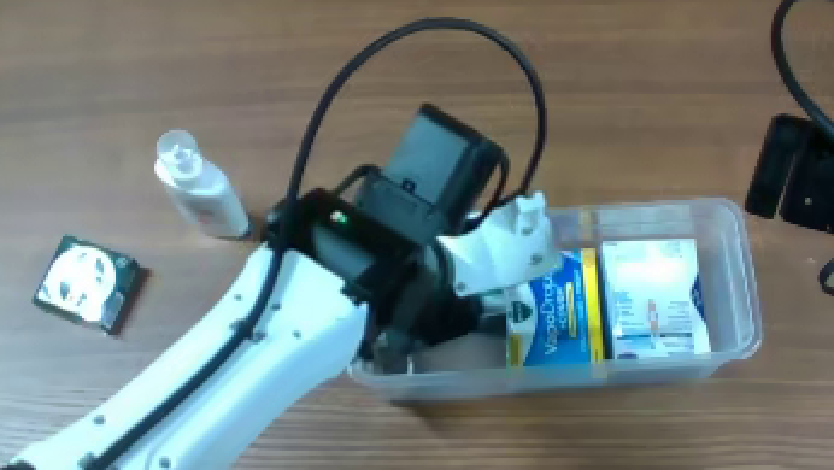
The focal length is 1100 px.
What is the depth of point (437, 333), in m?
0.739
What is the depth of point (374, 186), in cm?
62.0
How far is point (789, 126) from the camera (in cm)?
71.6
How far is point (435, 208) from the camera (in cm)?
61.3
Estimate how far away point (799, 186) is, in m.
0.700
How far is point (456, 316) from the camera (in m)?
0.737
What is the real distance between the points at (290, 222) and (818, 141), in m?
0.346
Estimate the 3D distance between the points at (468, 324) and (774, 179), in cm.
22.2
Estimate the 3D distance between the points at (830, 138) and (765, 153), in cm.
4.3
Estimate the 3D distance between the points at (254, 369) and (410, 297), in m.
0.116
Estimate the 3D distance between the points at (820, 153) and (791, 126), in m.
0.031
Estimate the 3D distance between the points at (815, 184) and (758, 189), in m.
0.041
